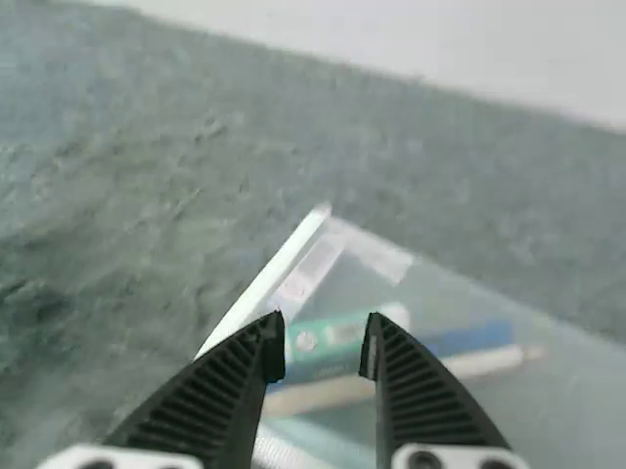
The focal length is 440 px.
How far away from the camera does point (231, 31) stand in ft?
1.389

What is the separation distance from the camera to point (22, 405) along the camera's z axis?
0.180 metres

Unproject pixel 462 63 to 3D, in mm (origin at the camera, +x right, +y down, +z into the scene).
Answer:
(122, -150, 388)

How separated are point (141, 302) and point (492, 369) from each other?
17.3 centimetres

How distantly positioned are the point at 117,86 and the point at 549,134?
1.104ft

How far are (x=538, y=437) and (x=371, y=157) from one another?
19.2 cm

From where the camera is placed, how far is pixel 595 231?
28.4cm

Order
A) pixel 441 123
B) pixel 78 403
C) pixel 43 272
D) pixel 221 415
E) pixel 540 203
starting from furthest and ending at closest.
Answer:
pixel 441 123, pixel 540 203, pixel 43 272, pixel 78 403, pixel 221 415

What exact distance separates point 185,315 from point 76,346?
4.8 centimetres

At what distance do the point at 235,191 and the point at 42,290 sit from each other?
112mm

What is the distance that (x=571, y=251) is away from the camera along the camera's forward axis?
0.270 metres

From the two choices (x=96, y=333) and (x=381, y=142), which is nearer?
(x=96, y=333)

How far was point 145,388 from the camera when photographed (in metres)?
0.191

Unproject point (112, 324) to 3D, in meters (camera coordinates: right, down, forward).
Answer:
(-0.098, 0.042, 0.207)

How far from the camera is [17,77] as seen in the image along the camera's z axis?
0.331 meters

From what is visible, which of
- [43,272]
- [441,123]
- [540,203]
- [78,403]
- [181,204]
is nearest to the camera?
[78,403]

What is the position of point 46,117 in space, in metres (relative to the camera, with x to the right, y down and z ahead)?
(-0.187, -0.080, 0.300)

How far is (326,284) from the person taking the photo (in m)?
0.229

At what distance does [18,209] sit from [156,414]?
21.2cm

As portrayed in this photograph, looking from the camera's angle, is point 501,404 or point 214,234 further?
point 214,234

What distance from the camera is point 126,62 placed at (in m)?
0.355

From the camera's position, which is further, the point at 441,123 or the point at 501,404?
the point at 441,123

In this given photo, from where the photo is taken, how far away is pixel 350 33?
0.401 metres
